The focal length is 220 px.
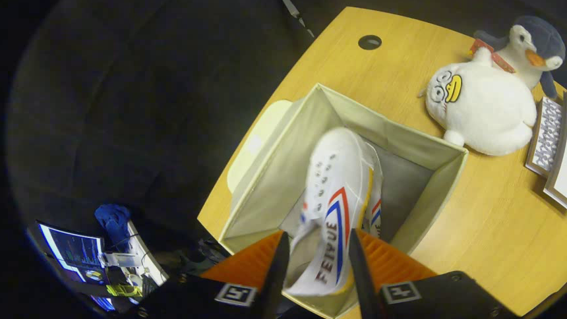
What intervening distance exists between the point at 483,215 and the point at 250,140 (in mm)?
499

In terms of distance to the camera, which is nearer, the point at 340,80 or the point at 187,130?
the point at 340,80

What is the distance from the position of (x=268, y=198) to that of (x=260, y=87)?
664 millimetres

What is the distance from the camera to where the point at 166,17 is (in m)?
0.43

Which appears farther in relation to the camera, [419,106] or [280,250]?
[419,106]

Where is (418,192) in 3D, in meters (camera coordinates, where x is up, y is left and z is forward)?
(-0.064, -0.214, 0.295)

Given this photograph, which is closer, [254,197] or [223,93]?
[254,197]

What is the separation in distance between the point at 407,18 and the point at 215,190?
0.71 m

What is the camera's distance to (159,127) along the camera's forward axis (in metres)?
0.66

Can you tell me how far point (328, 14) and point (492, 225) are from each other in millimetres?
837

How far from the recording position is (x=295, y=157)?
28.7 cm

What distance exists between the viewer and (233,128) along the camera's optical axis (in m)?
0.88

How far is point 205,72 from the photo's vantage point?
645mm

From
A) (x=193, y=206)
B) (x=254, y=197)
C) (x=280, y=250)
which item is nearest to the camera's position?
(x=280, y=250)

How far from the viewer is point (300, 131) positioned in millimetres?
259

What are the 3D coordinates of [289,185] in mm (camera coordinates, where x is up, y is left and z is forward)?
(-45, -8, 322)

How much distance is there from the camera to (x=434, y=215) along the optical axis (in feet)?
0.49

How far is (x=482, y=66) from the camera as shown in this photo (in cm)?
18.2

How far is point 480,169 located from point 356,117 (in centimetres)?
25.0

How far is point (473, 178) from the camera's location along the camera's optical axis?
0.839 ft

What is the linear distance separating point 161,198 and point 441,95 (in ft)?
3.44

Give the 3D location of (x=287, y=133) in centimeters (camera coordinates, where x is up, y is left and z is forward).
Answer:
(3.3, -0.4, 24.2)

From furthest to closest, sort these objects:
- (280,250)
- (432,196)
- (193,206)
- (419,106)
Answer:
(193,206)
(419,106)
(432,196)
(280,250)
